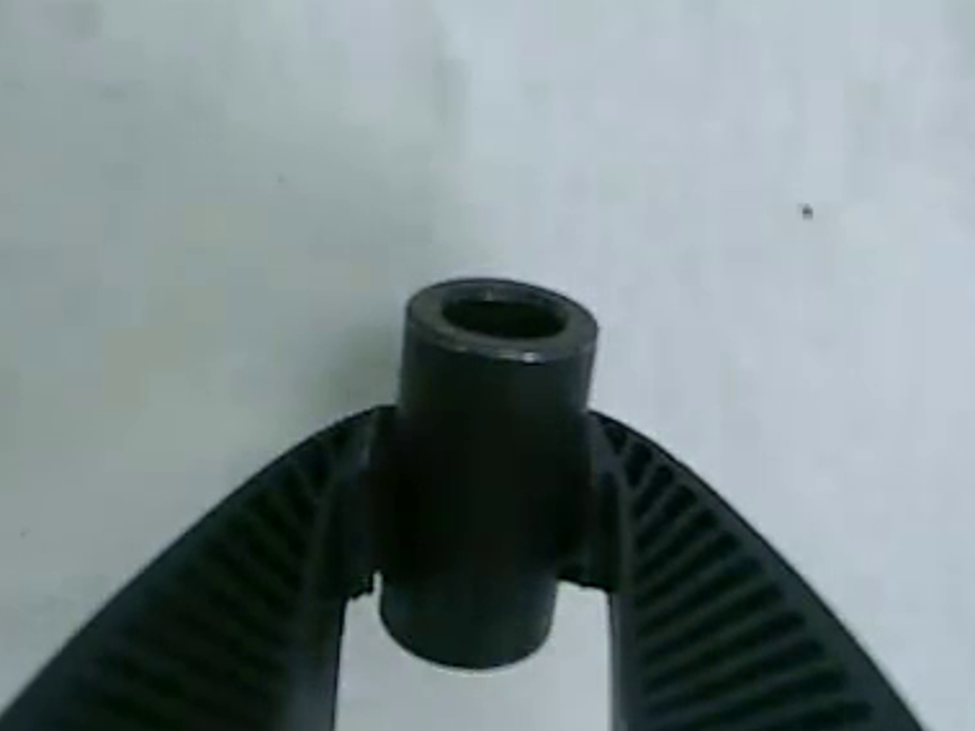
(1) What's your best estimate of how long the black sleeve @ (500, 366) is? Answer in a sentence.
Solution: From one end to the other, the black sleeve @ (500, 366) is roughly 42mm.
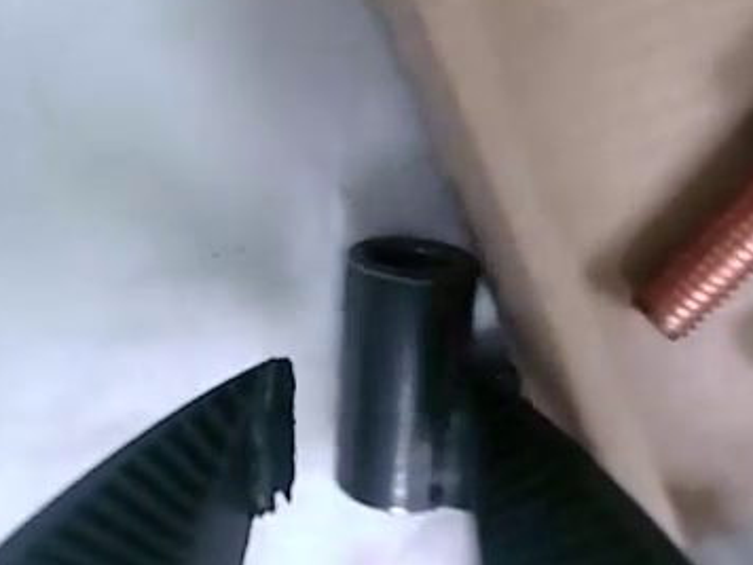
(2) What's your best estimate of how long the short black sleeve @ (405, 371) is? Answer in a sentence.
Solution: From one end to the other, the short black sleeve @ (405, 371) is roughly 33mm.
